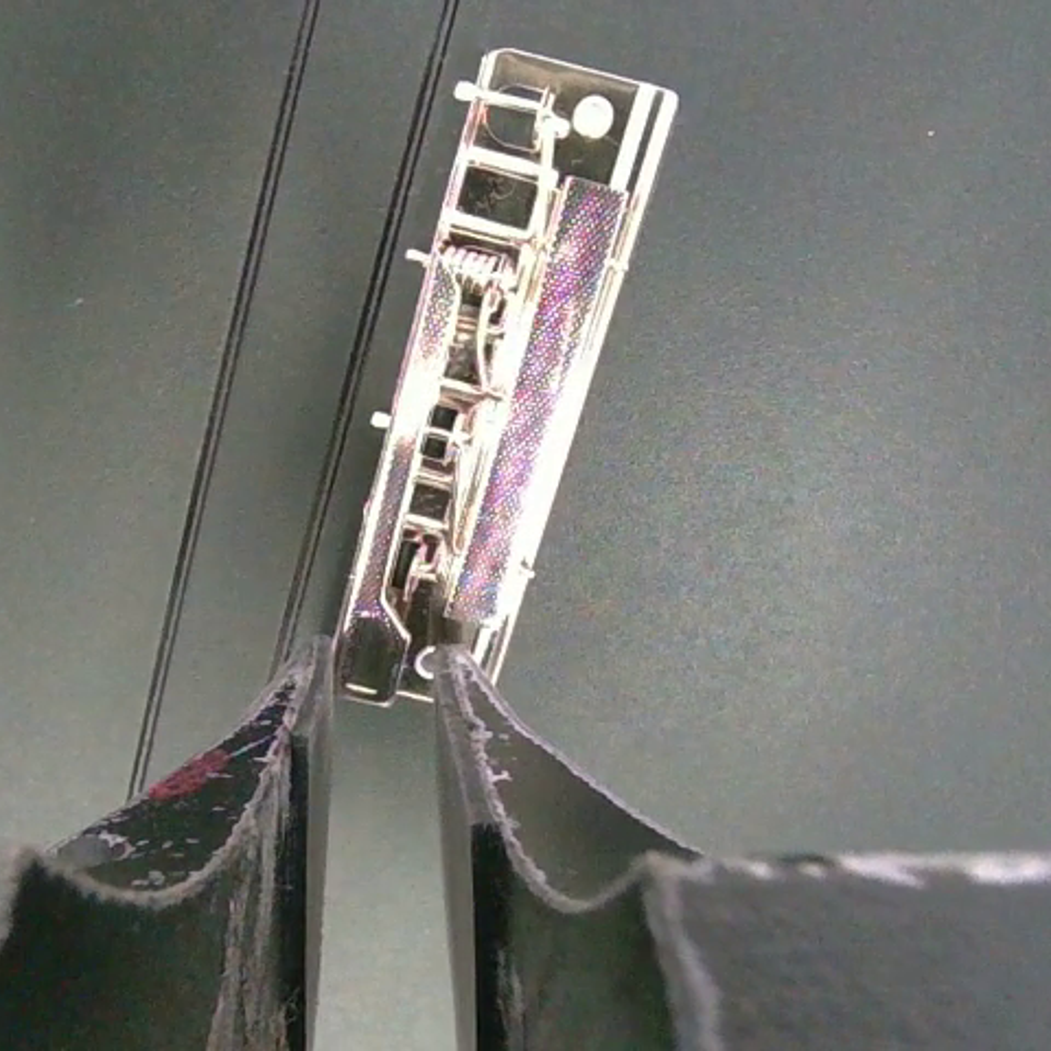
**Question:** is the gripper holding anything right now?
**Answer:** it doesn't look like it has a firm hold on anything, but its fingertips are right by the end of a shiny mechanical part.

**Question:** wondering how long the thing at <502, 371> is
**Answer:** About 10.3 cm.

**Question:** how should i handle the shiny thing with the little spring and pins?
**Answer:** grip it gently by its solid outer edges so you don't bend the thin pins or spring.

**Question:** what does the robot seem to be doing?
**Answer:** probably picking up or placing a small part

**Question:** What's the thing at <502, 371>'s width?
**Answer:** I'd estimate 2.9 cm.

